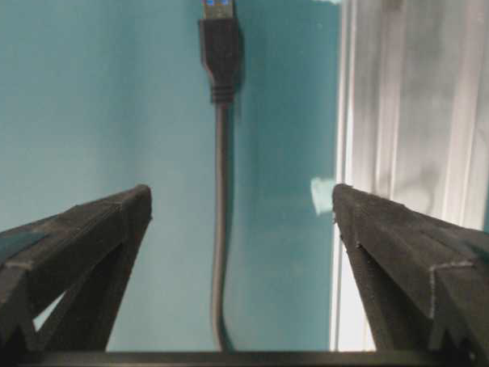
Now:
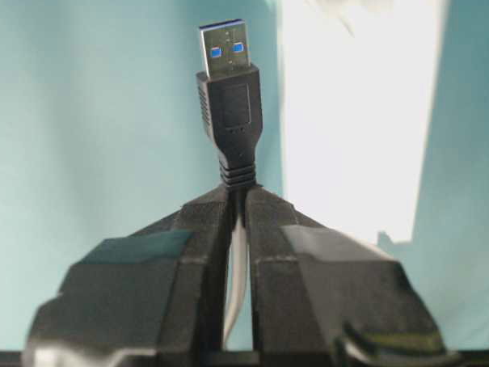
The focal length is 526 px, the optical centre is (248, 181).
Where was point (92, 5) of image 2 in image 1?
[190, 225]
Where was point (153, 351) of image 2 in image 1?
out of view
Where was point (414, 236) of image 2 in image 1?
out of view
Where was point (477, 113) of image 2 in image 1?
out of view
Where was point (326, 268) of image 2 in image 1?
on the gripper
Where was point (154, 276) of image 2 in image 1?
on the gripper
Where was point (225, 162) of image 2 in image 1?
moved
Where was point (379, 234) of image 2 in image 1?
out of view
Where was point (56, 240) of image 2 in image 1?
out of view
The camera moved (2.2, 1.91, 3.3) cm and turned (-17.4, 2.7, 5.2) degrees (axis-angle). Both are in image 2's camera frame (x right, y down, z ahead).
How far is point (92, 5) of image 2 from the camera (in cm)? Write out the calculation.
In image 1: (190, 225)
Lens distortion: small
Without the rotation = (190, 225) rotated by (17.4, -2.7, -5.2) degrees = (160, 70)
Shift in x = 160 - 92 = 68 px
Pixels from centre = 160 - 248 = -88 px
Depth = (focal length * move right - pixels from centre * move ahead) / shift = (526 * 2.2 - (-88) * 3.3) / 68 = (1157.2 - (-290.4)) / 68 = 1447.6 / 68 = 21.3 cm
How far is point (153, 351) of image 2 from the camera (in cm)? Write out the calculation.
In image 1: out of view, so can't triangulate
Depth ~ 6.2 cm
